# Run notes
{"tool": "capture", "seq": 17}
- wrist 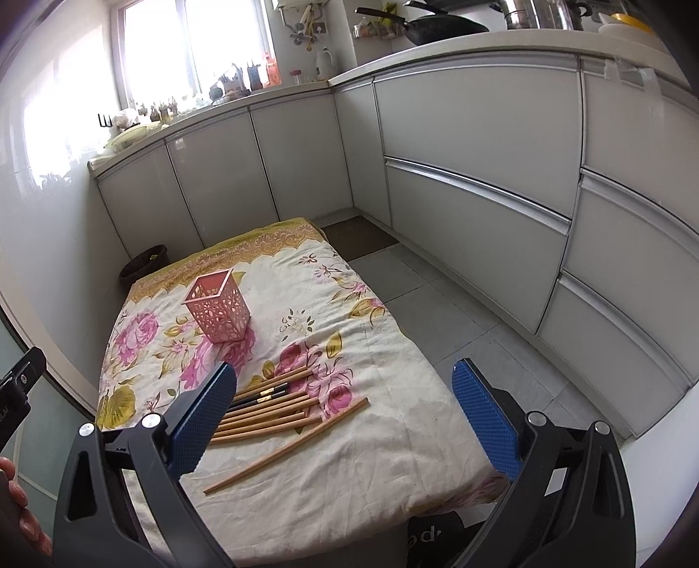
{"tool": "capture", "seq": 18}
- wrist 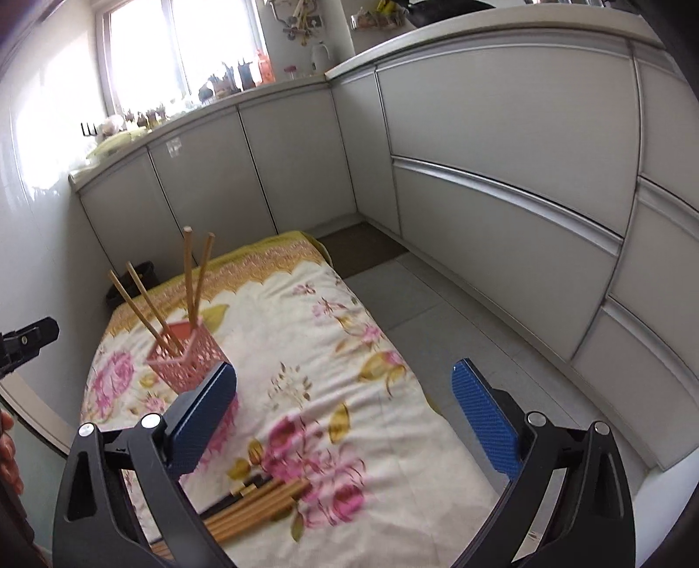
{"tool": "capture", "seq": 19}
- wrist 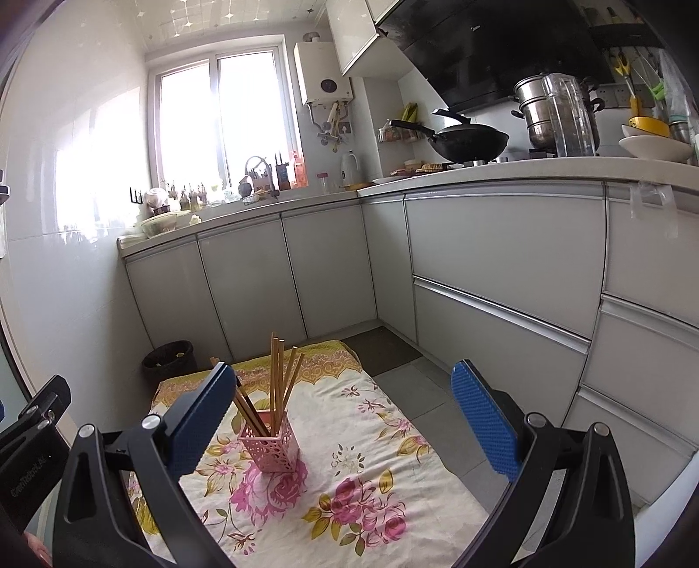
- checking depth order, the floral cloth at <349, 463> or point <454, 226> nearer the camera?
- the floral cloth at <349, 463>
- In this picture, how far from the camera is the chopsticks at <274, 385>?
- roughly 41.4 cm
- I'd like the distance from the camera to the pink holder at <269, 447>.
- roughly 37.4 cm
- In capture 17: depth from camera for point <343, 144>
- roughly 121.0 cm
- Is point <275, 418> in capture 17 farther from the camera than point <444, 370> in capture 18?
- no
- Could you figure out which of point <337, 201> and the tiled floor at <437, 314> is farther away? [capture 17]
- point <337, 201>
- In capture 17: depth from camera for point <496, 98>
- roughly 39.7 cm
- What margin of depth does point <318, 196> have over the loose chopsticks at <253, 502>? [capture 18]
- roughly 98.5 cm
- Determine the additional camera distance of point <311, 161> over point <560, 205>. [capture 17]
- roughly 81.5 cm
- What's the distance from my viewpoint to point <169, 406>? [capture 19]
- roughly 57.3 cm
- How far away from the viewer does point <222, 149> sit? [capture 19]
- roughly 155.3 cm
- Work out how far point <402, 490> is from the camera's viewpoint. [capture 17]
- roughly 20.9 cm
